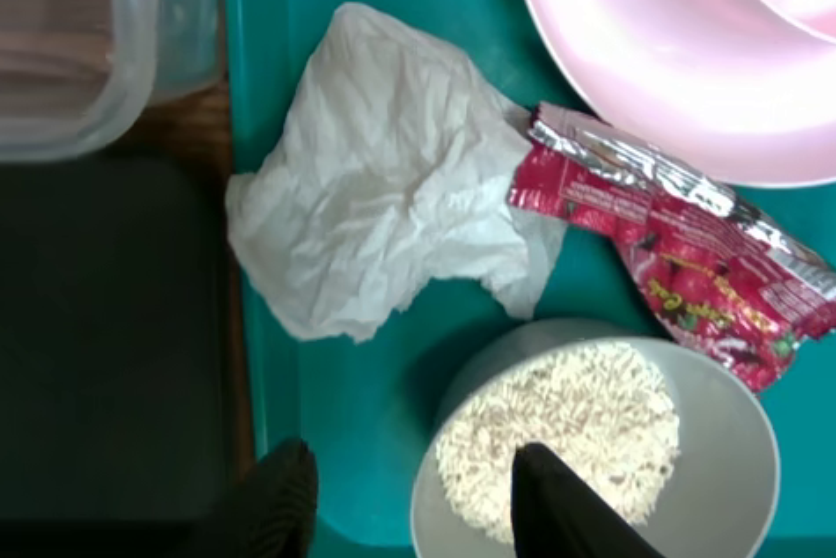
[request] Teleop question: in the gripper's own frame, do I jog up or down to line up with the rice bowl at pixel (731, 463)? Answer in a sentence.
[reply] In the gripper's frame, the vertical direction toward the rice bowl at pixel (731, 463) is down.
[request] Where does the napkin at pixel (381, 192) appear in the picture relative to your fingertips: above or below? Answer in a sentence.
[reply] The napkin at pixel (381, 192) appears above the fingertips in the picture.
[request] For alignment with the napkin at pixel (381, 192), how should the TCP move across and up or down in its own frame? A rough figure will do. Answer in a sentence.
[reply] Aligning the claw with the napkin at pixel (381, 192) in the gripper's own frame takes 1 cm left and 2 cm up.
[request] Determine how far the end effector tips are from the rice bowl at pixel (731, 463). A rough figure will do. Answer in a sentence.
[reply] The rice bowl lies roughly 15 cm from the fingertips.
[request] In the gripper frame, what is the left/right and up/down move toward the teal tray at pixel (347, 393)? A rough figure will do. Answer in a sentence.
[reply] In the gripper's frame, pointing the fingers straight at the teal tray at pixel (347, 393) calls for a shift of 3 cm left and 7 cm down.
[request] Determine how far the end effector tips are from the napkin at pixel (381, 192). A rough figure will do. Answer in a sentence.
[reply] The napkin lies roughly 8 cm from the fingertips.
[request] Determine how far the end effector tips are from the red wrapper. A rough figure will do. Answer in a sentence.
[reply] The red wrapper lies roughly 13 cm from the fingertips.
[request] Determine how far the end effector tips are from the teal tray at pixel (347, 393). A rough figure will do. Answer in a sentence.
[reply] The teal tray lies roughly 13 cm from the fingertips.
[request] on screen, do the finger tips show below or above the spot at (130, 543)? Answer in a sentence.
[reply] In the photo, the finger tips are above the spot at (130, 543).
